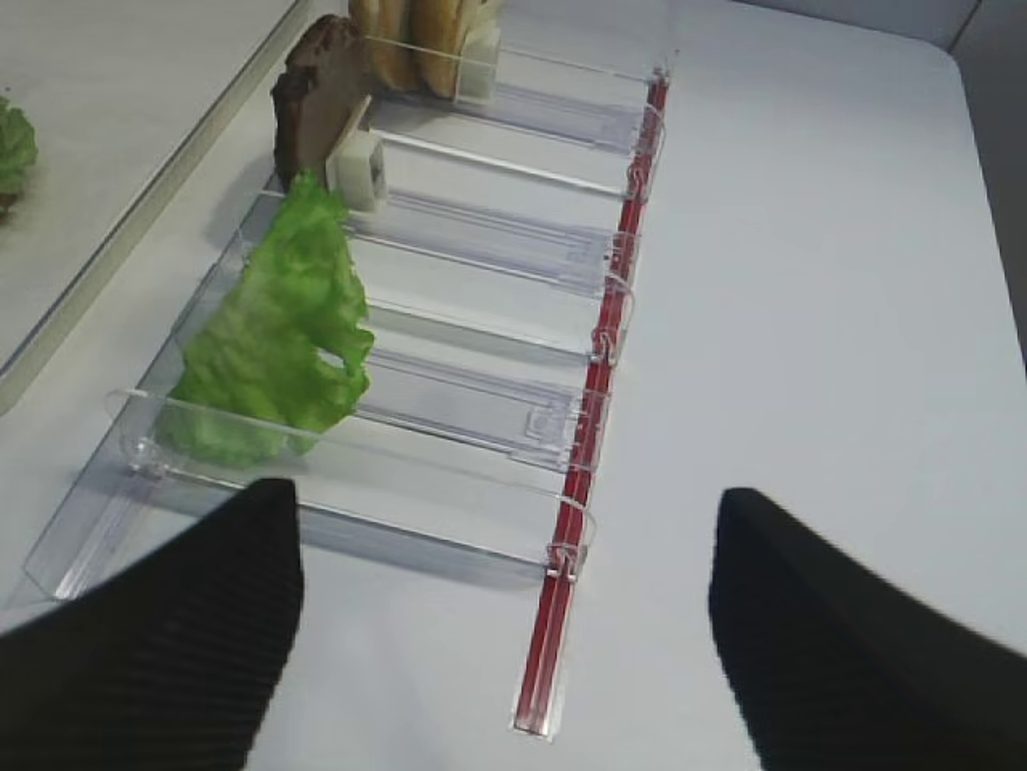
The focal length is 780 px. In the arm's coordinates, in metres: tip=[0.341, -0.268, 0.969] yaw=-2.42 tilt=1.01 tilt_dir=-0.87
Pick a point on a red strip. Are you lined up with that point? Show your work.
Red strip: at (557, 590)
Where the gripper would land, going straight down: (495, 742)
Gap right in the picture ~ 0.023 m
Gap up in the picture ~ 0.052 m
Picture right, in the arm's axes = (cos(yaw), sin(yaw)) = (cos(-2.42), sin(-2.42)) = (-0.751, -0.661)
Picture up, in the arm's axes = (-sin(yaw), cos(yaw)) = (0.661, -0.751)
Move = gap right * picture right + gap up * picture up = 0.023 * (-0.751, -0.661) + 0.052 * (0.661, -0.751) = (0.017, -0.054) m
Goal = tip + move = (0.341, -0.268) + (0.017, -0.054) = (0.358, -0.322) m
Length of the move = sqrt(0.017**2 + (-0.054)**2) = 0.057 m
Lined up (within 0.02 m)? 0.057 >= 0.02, so no
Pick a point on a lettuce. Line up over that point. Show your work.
Lettuce: at (280, 352)
Where the gripper would land, going straight down: (495, 742)
Gap right in the picture ~ -0.080 m
Gap up in the picture ~ 0.116 m
Picture right, in the arm's axes = (cos(yaw), sin(yaw)) = (cos(-2.42), sin(-2.42)) = (-0.751, -0.661)
Picture up, in the arm's axes = (-sin(yaw), cos(yaw)) = (0.661, -0.751)
Move = gap right * picture right + gap up * picture up = -0.080 * (-0.751, -0.661) + 0.116 * (0.661, -0.751) = (0.137, -0.034) m
Goal = tip + move = (0.341, -0.268) + (0.137, -0.034) = (0.478, -0.302) m
Length of the move = sqrt(0.137**2 + (-0.034)**2) = 0.141 m
Lined up before moving (within 0.02 m)? 0.141 >= 0.02, so no
